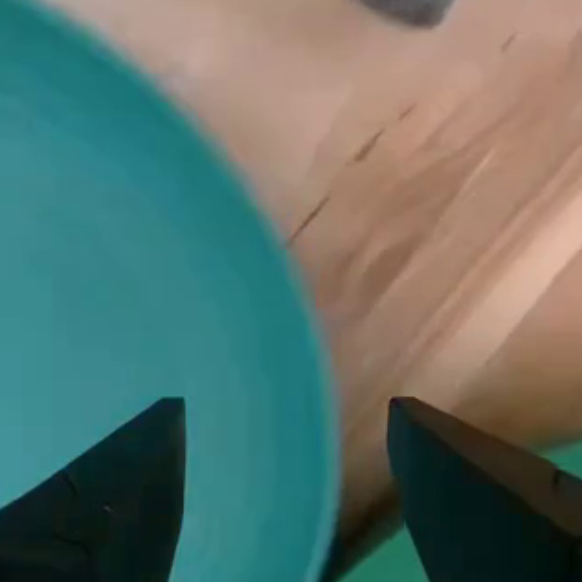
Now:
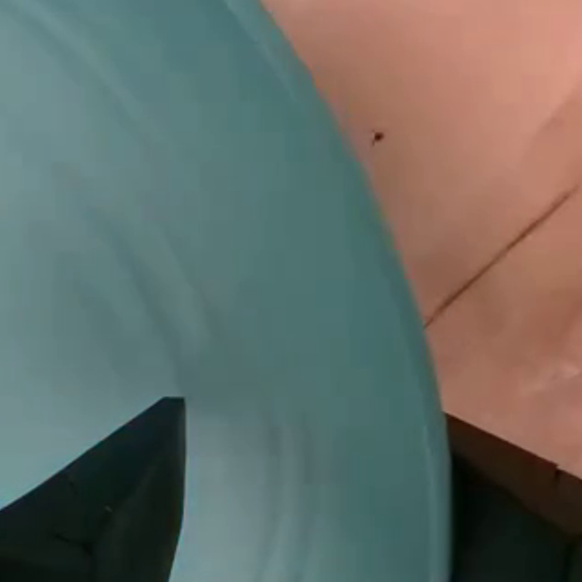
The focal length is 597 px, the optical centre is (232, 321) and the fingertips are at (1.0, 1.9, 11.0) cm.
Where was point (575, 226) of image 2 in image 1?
[336, 214]
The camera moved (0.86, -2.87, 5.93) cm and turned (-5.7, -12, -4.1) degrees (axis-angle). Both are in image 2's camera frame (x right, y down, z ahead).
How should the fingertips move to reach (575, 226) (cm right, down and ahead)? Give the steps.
Same point in image 1: (336, 214)
Lens distortion: small
Without the rotation = (336, 214) rotated by (5.7, 12, 4.1) degrees = (487, 155)
Shift in x = 487 - 575 = -88 px
Pixels from centre = 487 - 232 = 255 px
Depth = (focal length × move right - pixels from centre × move ahead) / shift = (597 × 0.86 - 255 × 5.93) / (-88) = (513.42 - 1512.15) / (-88) = -998.73 / (-88) = 11.3 cm
Right of the camera = (x - centre x) × depth / focal length = (575 - 232) × 11.3 / 597 = 6.5 cm
Down from the camera = (y - centre y) × depth / focal length = (226 - 321) × 11.3 / 597 = -1.8 cm
From the fingertips = (right, down, depth) - fingertips = (6.5, -1.8, 11.3) - (1.0, 1.9, 11.0) = (5.5, -3.7, 0.3) cm
Between the fingers? no
